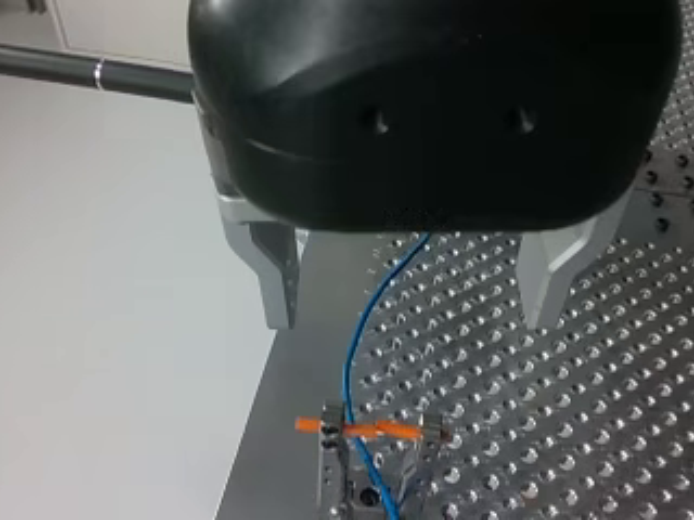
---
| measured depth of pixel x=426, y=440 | 17.6 cm |
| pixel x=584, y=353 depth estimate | 40.1 cm |
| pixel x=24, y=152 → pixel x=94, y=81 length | 105.7 cm |
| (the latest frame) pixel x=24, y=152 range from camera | 159.2 cm |
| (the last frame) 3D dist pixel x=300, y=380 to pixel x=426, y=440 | 20.8 cm |
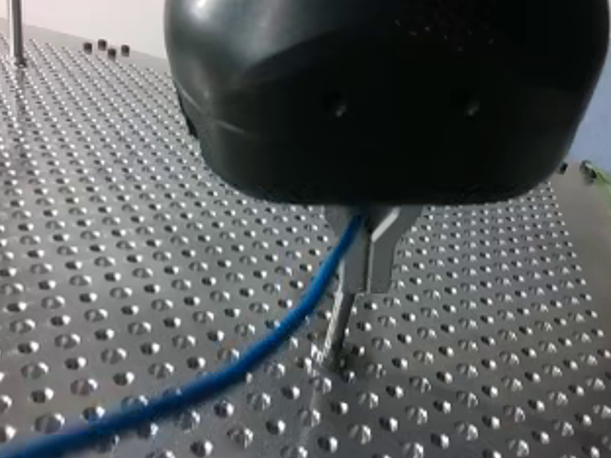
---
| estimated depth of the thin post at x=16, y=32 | 57.0 cm |
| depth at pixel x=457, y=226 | 41.6 cm |
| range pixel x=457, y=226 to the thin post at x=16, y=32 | 44.4 cm |
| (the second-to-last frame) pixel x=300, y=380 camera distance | 37.7 cm |
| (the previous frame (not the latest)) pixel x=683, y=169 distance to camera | 54.6 cm |
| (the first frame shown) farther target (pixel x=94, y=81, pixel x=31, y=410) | pixel x=31, y=410 |
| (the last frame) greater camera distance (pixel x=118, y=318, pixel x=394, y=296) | pixel x=394, y=296 |
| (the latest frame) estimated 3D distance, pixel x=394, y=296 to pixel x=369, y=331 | 3.9 cm |
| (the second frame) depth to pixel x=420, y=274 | 34.1 cm |
